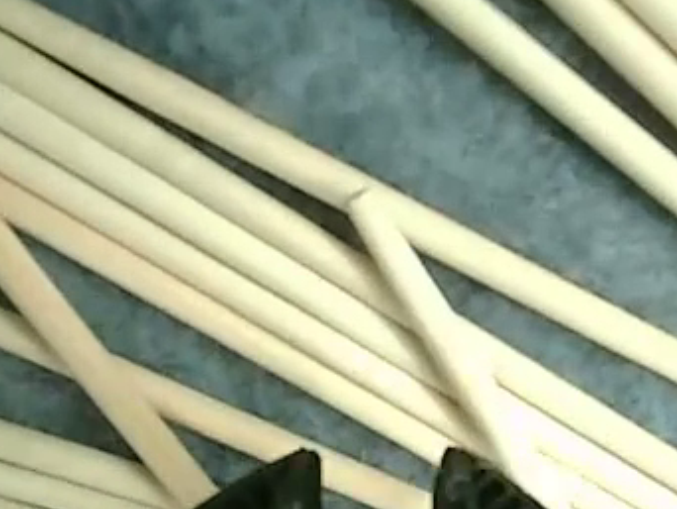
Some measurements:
Relative to the camera, the spot at column 258, row 84 sits at a depth of 121 mm.
As far as I can tell, the spot at column 40, row 436 is 138 mm from the camera.
The estimated depth of the spot at column 262, row 321 from the camera is 128 mm.
A string stretched from the spot at column 262, row 321 to the spot at column 258, row 84 would measure 33 mm.
The z-distance from the camera to the spot at column 590, row 504 is 135 mm.
The spot at column 410, row 284 sits 124 mm from the camera.
The estimated depth of the spot at column 42, row 494 from the camera is 139 mm.
